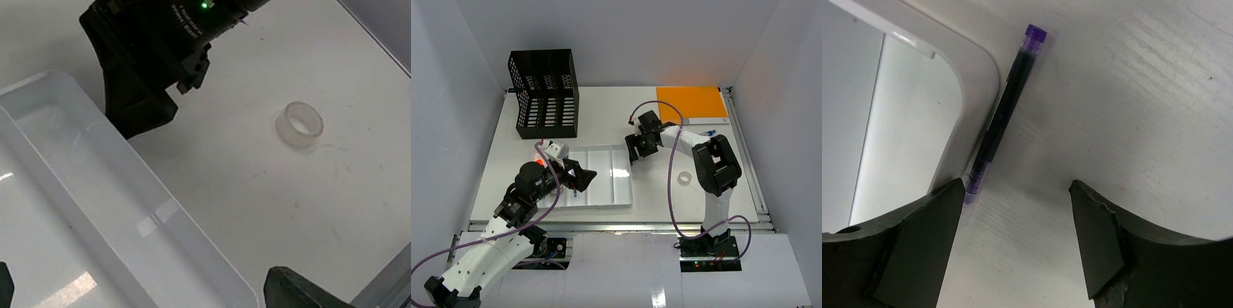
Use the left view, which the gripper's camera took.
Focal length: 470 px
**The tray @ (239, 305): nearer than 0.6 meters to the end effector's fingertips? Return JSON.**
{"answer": true}

